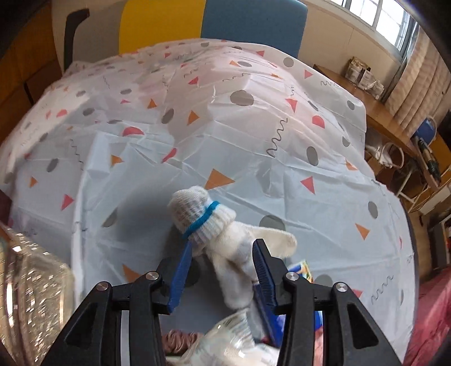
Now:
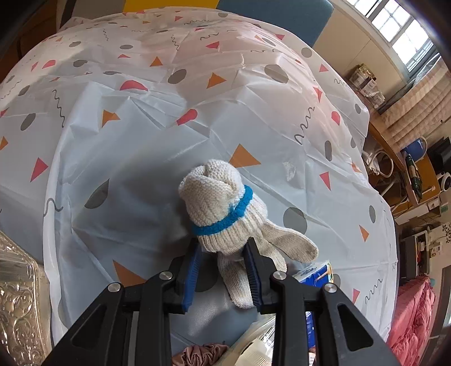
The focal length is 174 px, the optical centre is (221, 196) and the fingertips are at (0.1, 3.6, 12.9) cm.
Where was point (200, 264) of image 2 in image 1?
[188, 266]
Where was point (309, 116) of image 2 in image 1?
[282, 128]
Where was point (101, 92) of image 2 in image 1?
[108, 140]
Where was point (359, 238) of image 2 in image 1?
[355, 236]
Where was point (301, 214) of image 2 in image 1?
[279, 220]
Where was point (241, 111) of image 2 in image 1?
[209, 142]
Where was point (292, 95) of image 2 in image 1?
[259, 114]
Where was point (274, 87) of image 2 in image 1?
[239, 112]
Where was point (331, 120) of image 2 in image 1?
[313, 125]
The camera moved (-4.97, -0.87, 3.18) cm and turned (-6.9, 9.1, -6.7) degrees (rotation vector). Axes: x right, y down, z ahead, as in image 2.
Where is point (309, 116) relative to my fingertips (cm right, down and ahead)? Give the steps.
In image 1: (282, 128)
Lens distortion: too large to triangulate
Depth ≈ 17.9 cm
Right of the camera ≈ 11.0 cm
Down from the camera ≈ -10.0 cm
From the fingertips = (right, down, depth) - fingertips = (11.0, -10.0, 17.9) - (0.1, 3.6, 12.9) = (10.9, -13.6, 5.0) cm
Is that point where the fingertips would close? no
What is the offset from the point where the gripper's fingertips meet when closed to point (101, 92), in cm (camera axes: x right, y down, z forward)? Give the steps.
In image 1: (108, 140)
Lens distortion: too large to triangulate
Depth ≈ 13.5 cm
Right of the camera ≈ -13.7 cm
Down from the camera ≈ -12.0 cm
From the fingertips = (right, down, depth) - fingertips = (-13.7, -12.0, 13.5) - (0.1, 3.6, 12.9) = (-13.8, -15.6, 0.6) cm
Is that point where the fingertips would close? no
